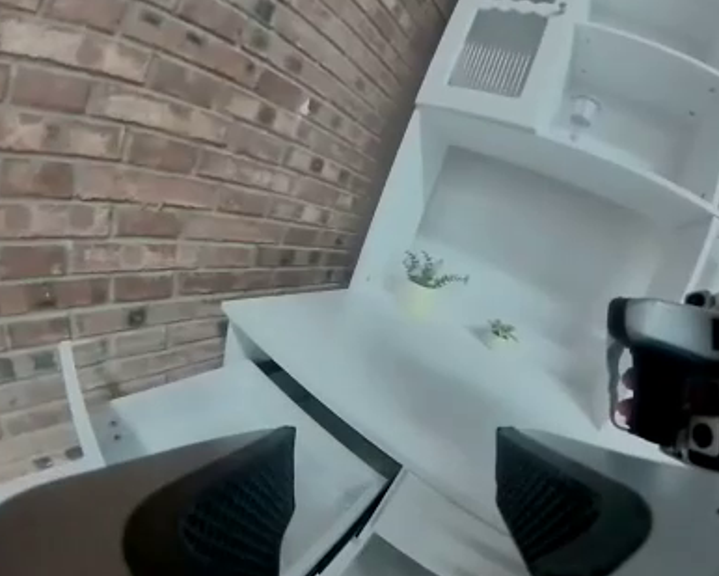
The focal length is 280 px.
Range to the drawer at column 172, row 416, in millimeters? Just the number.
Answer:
380
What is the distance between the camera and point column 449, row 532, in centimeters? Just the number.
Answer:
26.0
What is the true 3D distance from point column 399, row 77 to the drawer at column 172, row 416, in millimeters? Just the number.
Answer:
949
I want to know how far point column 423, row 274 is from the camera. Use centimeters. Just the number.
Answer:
77.4
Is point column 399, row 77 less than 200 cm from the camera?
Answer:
yes
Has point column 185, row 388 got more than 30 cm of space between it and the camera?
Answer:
yes
